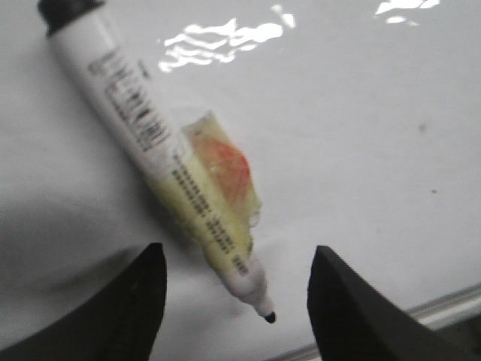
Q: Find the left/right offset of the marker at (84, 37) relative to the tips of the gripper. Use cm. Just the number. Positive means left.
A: 3.7
